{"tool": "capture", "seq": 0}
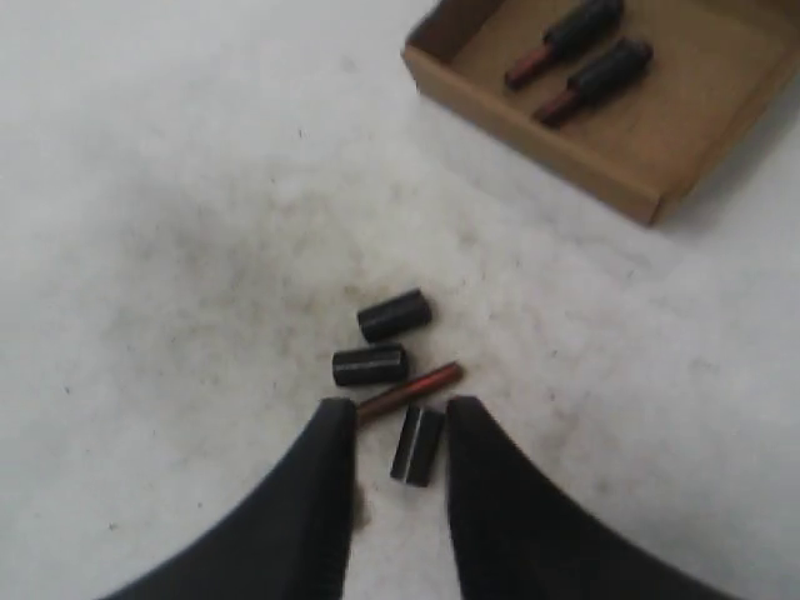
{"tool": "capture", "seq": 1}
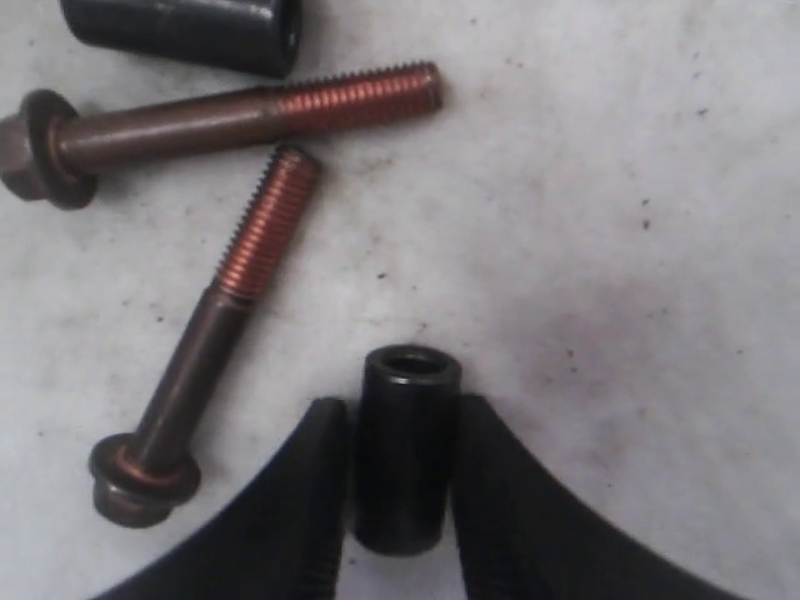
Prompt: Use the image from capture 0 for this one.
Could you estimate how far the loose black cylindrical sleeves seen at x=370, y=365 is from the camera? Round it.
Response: The loose black cylindrical sleeves seen at x=370, y=365 sits about 0.29 meters away.

